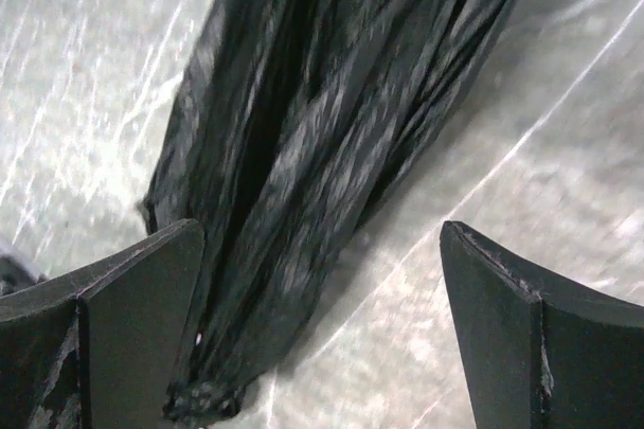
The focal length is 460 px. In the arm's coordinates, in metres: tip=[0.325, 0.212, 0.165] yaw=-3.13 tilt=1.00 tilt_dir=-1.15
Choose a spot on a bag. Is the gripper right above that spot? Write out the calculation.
Bag: at (362, 5)
Spot straight below the gripper: (463, 205)
Offset right in the picture ≈ -0.040 m
Offset up in the picture ≈ 0.112 m
Picture right, in the arm's axes = (cos(yaw), sin(yaw)) = (cos(-3.13), sin(-3.13)) = (-1.000, -0.012)
Picture up, in the arm's axes = (-sin(yaw), cos(yaw)) = (0.012, -1.000)
Move = offset right × picture right + offset up × picture up = -0.040 × (-1.000, -0.012) + 0.112 × (0.012, -1.000) = (0.041, -0.112) m
Target = tip + move = (0.325, 0.212) + (0.041, -0.112) = (0.366, 0.100) m
Length of the move = √(0.041² + (-0.112)²) = 0.119 m
Lined up (within 0.02 m)? 0.119 ≥ 0.02, so no
